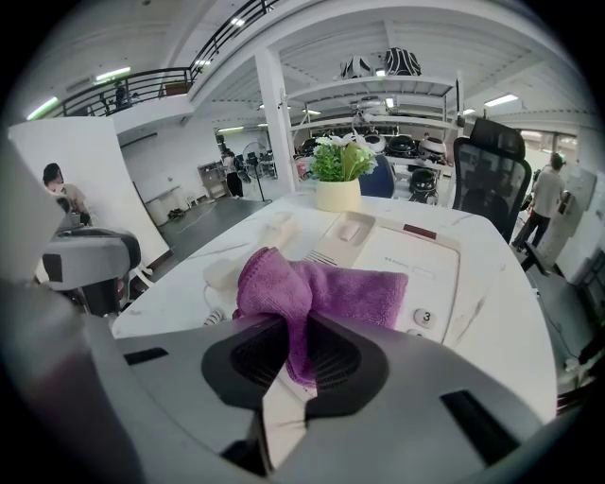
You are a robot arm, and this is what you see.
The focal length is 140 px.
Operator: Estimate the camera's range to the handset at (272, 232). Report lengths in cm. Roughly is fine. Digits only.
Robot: 27
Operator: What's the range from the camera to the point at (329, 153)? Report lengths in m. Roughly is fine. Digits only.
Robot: 0.30
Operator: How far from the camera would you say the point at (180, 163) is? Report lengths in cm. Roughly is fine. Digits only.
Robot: 317
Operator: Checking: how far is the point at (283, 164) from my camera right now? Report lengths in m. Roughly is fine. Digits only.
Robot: 1.89
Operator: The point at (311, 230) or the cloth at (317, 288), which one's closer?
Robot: cloth at (317, 288)
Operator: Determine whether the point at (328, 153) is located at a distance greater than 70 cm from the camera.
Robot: nope
